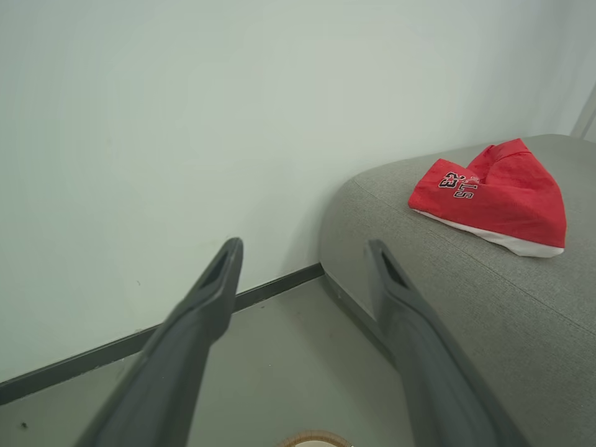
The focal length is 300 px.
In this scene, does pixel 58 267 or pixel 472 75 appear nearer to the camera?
pixel 58 267

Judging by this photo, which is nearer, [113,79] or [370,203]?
[113,79]

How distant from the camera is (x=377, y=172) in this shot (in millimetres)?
604

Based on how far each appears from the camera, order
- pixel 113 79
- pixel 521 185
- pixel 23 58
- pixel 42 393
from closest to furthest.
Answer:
pixel 23 58 < pixel 113 79 < pixel 521 185 < pixel 42 393

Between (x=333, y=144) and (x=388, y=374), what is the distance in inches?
18.95

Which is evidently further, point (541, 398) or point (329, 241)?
point (329, 241)

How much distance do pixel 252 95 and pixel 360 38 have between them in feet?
0.732

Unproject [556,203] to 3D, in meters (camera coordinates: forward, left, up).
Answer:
(0.386, -0.345, 0.027)

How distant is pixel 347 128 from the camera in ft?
2.020

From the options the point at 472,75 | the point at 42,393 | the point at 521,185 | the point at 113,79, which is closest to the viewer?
the point at 113,79

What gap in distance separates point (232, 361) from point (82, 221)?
0.370 m

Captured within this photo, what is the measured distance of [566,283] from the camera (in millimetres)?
361

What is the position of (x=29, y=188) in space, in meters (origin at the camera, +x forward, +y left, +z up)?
(0.378, 0.341, 0.045)

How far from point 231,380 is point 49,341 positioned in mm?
317

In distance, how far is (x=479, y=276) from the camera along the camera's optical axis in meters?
0.403

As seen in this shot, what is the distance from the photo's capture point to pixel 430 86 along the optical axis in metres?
0.680

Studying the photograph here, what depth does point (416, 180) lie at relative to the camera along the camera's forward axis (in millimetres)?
560

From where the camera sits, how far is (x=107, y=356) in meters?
0.560

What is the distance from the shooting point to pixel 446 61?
2.188 ft

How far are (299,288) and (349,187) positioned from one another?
315mm

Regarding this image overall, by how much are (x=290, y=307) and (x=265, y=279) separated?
9.2cm

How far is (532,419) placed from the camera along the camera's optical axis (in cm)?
35.4

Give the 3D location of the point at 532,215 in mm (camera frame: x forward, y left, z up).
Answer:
(377, -303, 11)
